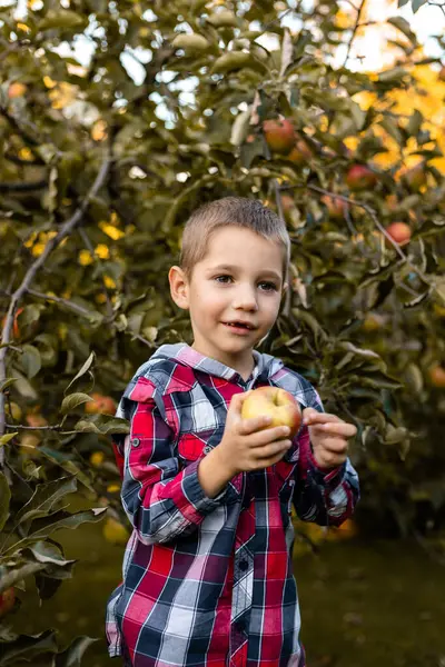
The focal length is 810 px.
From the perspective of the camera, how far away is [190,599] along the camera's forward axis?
1154 mm

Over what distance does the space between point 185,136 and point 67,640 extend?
171cm

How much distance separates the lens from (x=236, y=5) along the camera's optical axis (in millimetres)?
2502

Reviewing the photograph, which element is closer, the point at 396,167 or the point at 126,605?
the point at 126,605

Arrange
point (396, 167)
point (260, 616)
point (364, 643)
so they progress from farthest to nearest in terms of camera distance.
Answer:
point (364, 643) → point (396, 167) → point (260, 616)

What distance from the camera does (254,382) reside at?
51.4 inches

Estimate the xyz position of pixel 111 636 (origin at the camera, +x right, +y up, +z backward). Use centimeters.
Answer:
(-17, -46, -123)

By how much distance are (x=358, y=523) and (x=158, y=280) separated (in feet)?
7.32

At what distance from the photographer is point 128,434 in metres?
1.26

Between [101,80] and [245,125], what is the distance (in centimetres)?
80

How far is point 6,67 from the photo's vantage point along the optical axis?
2.37 meters

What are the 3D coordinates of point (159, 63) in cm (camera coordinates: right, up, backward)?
(-19, 80, -240)

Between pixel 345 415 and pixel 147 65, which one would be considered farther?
pixel 147 65

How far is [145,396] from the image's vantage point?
3.95ft

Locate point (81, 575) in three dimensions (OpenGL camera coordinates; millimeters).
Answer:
(-599, -1030, -3447)

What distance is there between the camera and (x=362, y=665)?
2.64 meters

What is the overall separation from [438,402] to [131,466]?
2681 millimetres

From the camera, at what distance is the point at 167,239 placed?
2158 mm

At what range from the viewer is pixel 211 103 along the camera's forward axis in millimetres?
2000

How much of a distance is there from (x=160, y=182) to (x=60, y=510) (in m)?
1.38

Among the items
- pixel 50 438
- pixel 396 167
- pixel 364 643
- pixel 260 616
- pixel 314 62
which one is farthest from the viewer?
pixel 364 643

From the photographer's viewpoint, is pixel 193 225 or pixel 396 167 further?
pixel 396 167

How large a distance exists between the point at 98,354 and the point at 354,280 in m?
0.63
